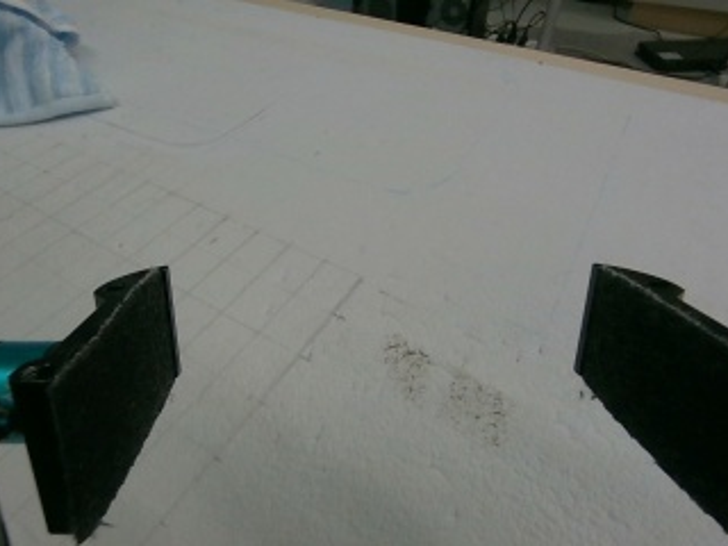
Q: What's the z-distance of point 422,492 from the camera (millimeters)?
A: It's 152 mm away.
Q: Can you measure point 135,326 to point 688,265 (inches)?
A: Approximately 9.1 in.
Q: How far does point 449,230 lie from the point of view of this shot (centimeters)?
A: It's about 23.8 cm away.
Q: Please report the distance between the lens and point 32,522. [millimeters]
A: Looks like 139 mm.
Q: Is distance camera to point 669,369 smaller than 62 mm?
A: nope
